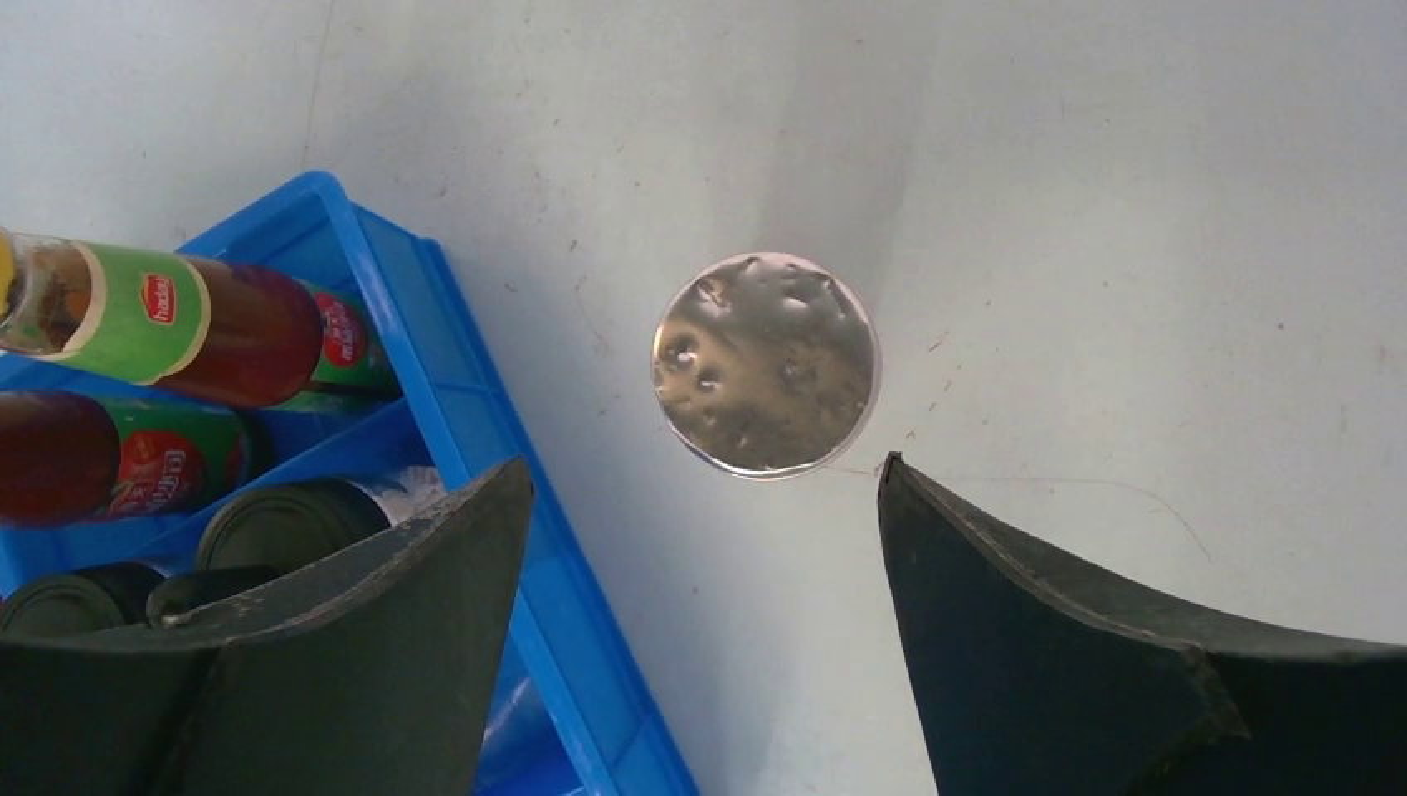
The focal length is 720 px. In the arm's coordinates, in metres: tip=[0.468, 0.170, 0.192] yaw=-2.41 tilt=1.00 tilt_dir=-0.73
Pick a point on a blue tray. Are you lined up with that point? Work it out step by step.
Blue tray: pixel (306, 232)
Spot straight below the gripper: (722, 476)
Offset right in the image ≈ -0.180 m
Offset up in the image ≈ 0.097 m
Image right, in the arm's axes = (cos(yaw), sin(yaw)) = (cos(-2.41), sin(-2.41)) = (-0.744, -0.668)
Image up, in the arm's axes = (-sin(yaw), cos(yaw)) = (0.668, -0.744)
Move = offset right × image right + offset up × image up = -0.180 × (-0.744, -0.668) + 0.097 × (0.668, -0.744) = (0.199, 0.048) m
New position = tip + move = (0.468, 0.170) + (0.199, 0.048) = (0.667, 0.218) m
Length of the move = √(0.199² + 0.048²) = 0.205 m
Lined up (within 0.02 m)? 0.205 ≥ 0.02, so no
